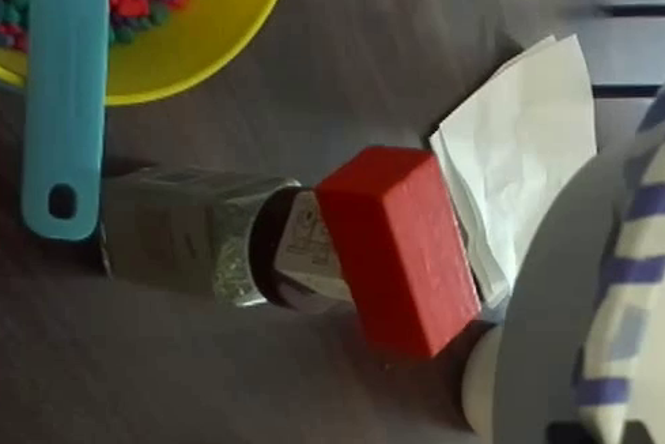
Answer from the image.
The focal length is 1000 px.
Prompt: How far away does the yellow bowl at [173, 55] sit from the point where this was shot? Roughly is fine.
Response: Approximately 0.35 m.

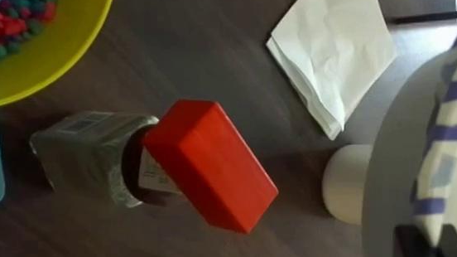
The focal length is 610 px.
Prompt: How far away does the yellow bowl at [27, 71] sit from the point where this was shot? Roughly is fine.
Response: Approximately 0.30 m.

